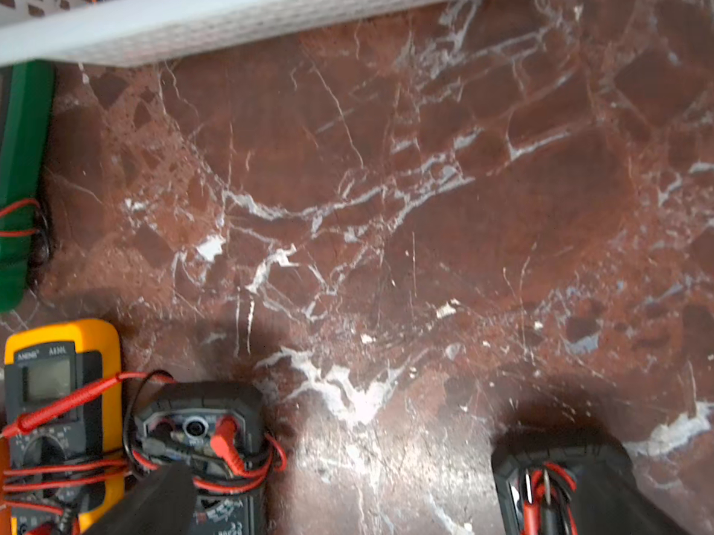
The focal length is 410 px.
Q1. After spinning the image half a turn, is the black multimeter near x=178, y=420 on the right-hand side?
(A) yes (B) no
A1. A

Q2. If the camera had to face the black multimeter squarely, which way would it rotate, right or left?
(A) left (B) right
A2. A

